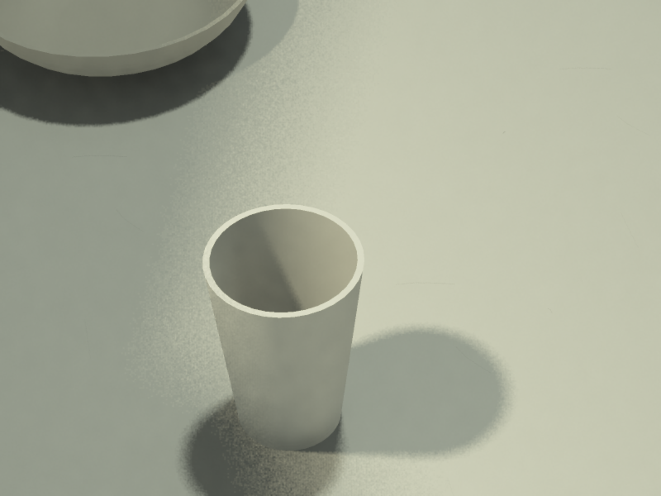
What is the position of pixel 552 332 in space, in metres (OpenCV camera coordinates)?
(0.112, 0.043, 0.838)

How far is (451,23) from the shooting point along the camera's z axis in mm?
1027

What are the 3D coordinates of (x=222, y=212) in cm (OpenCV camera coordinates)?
(-5.9, -2.0, 90.6)

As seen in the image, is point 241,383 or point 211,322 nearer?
point 241,383

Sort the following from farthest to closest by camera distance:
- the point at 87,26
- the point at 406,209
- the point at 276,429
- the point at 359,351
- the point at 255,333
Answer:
1. the point at 87,26
2. the point at 406,209
3. the point at 359,351
4. the point at 276,429
5. the point at 255,333

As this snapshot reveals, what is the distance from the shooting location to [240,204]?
91.0cm

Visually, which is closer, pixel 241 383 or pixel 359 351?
pixel 241 383

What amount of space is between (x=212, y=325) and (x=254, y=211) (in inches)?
4.31

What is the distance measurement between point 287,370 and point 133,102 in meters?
0.293

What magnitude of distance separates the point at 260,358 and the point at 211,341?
10.9 cm

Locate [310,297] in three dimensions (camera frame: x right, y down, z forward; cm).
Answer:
(-1.0, 2.3, 78.5)

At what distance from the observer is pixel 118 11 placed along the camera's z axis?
103.4 centimetres

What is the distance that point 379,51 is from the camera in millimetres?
1008

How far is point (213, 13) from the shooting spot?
101.8 centimetres

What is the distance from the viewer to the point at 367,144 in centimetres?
94.5

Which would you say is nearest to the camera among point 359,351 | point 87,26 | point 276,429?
point 276,429

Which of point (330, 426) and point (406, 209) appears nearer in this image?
point (330, 426)

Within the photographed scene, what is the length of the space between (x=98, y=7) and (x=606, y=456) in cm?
45.2

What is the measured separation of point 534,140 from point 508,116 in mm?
25

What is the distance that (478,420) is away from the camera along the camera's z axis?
2.616 ft

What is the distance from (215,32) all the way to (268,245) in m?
0.235

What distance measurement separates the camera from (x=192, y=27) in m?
1.019

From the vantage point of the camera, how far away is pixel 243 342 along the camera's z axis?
728 millimetres
